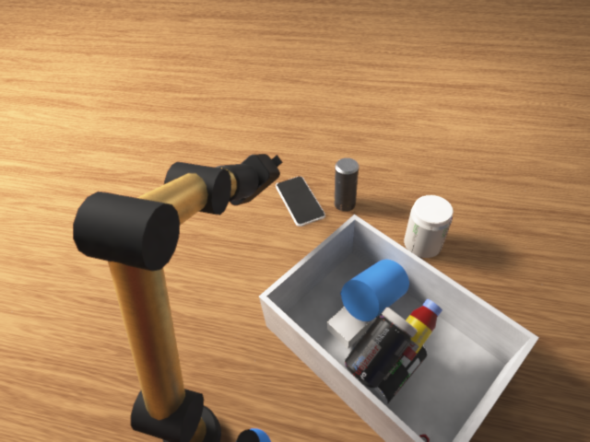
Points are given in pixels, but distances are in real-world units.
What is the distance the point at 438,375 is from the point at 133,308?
21.89 inches

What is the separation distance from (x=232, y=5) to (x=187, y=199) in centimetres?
158.8

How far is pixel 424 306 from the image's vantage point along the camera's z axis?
2.255 ft

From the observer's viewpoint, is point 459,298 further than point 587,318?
No

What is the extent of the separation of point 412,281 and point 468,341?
149 millimetres

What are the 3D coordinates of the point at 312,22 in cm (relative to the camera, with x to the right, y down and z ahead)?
(7.2, -79.9, 164.9)

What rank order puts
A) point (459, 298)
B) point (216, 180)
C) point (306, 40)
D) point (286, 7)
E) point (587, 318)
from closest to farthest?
point (216, 180), point (459, 298), point (587, 318), point (306, 40), point (286, 7)

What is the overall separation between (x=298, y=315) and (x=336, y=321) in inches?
3.50

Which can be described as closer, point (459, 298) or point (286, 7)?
point (459, 298)

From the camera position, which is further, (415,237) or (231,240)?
(231,240)

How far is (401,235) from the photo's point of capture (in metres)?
0.945

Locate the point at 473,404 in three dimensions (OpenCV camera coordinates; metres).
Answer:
(0.306, 0.315, 0.702)

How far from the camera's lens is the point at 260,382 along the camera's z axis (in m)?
0.749

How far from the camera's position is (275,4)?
70.05 inches

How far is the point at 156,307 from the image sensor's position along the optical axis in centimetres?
44.7

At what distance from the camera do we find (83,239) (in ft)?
1.279

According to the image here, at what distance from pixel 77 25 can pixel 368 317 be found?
5.844ft

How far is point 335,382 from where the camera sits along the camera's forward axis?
69.1 centimetres

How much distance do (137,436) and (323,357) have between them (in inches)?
13.82

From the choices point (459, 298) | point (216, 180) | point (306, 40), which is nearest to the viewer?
point (216, 180)

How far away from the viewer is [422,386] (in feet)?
2.381

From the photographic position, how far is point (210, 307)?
85.3cm

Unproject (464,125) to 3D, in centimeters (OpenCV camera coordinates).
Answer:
(48.9, -27.6, 118.3)
